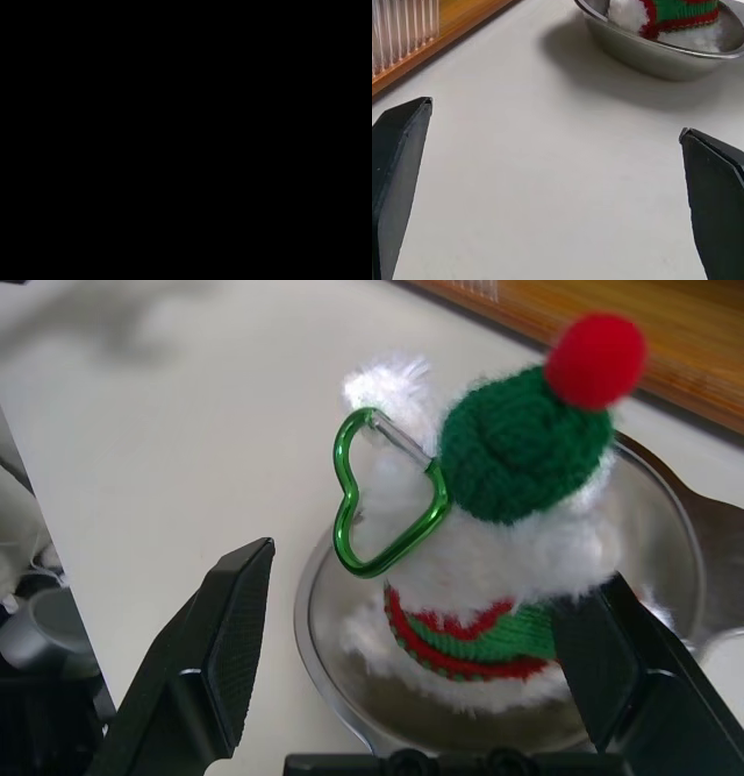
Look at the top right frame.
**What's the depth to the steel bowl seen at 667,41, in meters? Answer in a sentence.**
The steel bowl seen at 667,41 is at a depth of 0.355 m.

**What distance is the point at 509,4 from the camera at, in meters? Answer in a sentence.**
The distance between the lens and the point at 509,4 is 0.411 m.

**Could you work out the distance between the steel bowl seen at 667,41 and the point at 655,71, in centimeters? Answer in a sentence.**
The 3D distance between the steel bowl seen at 667,41 and the point at 655,71 comes to 2.6 cm.

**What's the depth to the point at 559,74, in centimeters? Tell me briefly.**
The point at 559,74 sits 34.3 cm from the camera.

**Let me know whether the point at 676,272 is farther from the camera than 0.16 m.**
yes

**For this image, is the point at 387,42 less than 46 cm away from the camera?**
yes

